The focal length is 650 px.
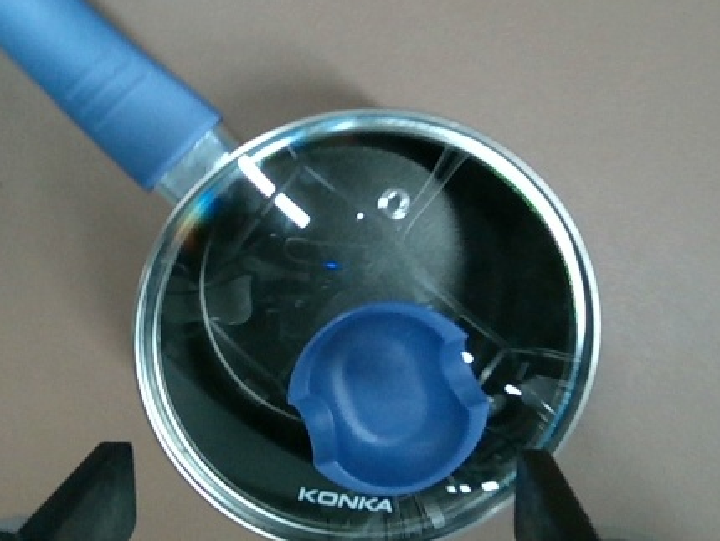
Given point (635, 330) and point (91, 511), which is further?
point (635, 330)

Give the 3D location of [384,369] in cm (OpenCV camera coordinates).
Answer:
(0.7, 2.9, 19.6)

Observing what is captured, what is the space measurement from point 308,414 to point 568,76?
21.0cm

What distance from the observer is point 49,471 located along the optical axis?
31.9cm

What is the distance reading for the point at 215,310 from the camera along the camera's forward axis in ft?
0.846

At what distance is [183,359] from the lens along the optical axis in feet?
0.808

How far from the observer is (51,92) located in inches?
8.00

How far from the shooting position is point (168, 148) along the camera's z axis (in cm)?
21.1

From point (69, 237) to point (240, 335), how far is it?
3.82 inches

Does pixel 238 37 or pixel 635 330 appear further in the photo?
pixel 635 330

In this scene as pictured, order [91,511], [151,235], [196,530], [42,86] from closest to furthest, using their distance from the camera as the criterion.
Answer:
[91,511]
[42,86]
[151,235]
[196,530]

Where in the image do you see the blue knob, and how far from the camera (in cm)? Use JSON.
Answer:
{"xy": [389, 391], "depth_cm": 19.7}

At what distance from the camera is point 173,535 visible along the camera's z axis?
33.1 cm

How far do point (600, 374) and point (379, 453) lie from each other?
18.2 centimetres

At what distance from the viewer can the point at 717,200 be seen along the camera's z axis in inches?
12.74

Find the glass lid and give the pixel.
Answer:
(365, 325)

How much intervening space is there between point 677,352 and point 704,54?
151 mm

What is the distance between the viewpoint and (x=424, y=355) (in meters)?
0.195

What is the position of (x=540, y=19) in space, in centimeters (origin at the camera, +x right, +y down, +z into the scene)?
(8.5, -11.8, 29.8)
